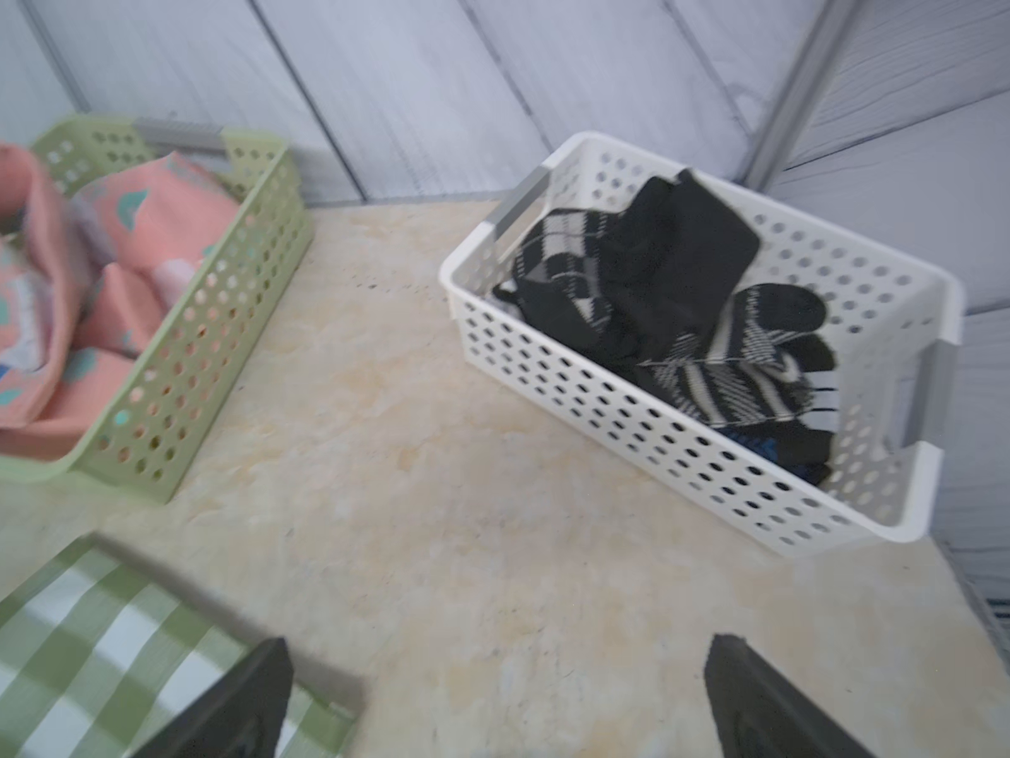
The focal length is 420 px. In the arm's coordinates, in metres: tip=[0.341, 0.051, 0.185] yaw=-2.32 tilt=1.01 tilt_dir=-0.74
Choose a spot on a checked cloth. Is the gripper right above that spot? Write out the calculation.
Checked cloth: pixel (67, 623)
Spot straight below the gripper: (507, 668)
Offset right in the picture ~ -0.245 m
Offset up in the picture ~ 0.018 m
Picture right, in the arm's axes = (cos(yaw), sin(yaw)) = (cos(-2.32), sin(-2.32)) = (-0.681, -0.732)
Picture up, in the arm's axes = (-sin(yaw), cos(yaw)) = (0.732, -0.681)
Move = offset right * picture right + offset up * picture up = -0.245 * (-0.681, -0.732) + 0.018 * (0.732, -0.681) = (0.180, 0.167) m
New position = tip + move = (0.341, 0.051) + (0.180, 0.167) = (0.521, 0.218) m
Length of the move = sqrt(0.180**2 + 0.167**2) = 0.246 m
Lined up (within 0.02 m)? 0.246 >= 0.02, so no
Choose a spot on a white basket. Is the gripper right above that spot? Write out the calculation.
White basket: pixel (627, 419)
Spot straight below the gripper: (507, 668)
Offset right in the picture ~ 0.076 m
Offset up in the picture ~ 0.127 m
Picture right, in the arm's axes = (cos(yaw), sin(yaw)) = (cos(-2.32), sin(-2.32)) = (-0.681, -0.732)
Picture up, in the arm's axes = (-sin(yaw), cos(yaw)) = (0.732, -0.681)
Move = offset right * picture right + offset up * picture up = 0.076 * (-0.681, -0.732) + 0.127 * (0.732, -0.681) = (0.041, -0.142) m
New position = tip + move = (0.341, 0.051) + (0.041, -0.142) = (0.382, -0.091) m
Length of the move = sqrt(0.041**2 + (-0.142)**2) = 0.148 m
Lined up (within 0.02 m)? 0.148 >= 0.02, so no
